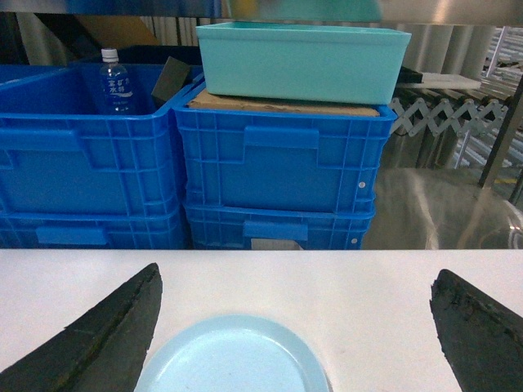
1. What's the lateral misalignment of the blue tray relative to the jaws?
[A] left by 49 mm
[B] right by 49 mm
A
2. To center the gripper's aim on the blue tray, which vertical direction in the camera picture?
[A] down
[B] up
A
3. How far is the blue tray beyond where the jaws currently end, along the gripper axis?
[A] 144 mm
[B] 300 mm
A
